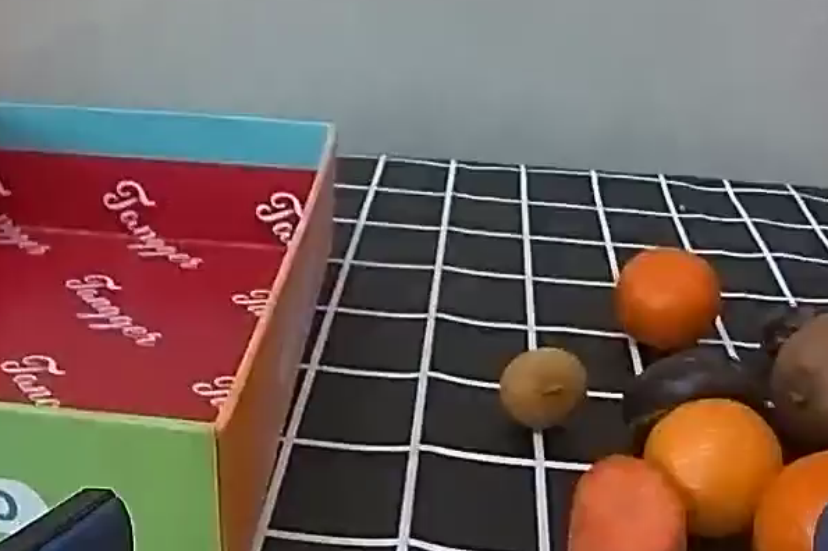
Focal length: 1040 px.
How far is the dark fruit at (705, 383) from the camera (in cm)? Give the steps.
Actual size ≈ 4.4 cm
Edges: (624, 406), (761, 368)
Apparent size = √((761 - 624)² + (406 - 368)²) = 142 px
Distance from the camera = focal length × actual size / apparent size = 1040 × 4.4 / 142 = 32.2 cm
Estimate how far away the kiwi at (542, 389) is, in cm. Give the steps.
Actual size ≈ 2.8 cm
Edges: (500, 389), (586, 389)
Apparent size = 586 - 500 = 86 px
Distance from the camera = focal length × actual size / apparent size = 1040 × 2.8 / 86 = 33.9 cm
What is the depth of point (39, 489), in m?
0.217
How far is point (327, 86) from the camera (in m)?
0.616
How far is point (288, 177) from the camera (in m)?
0.434
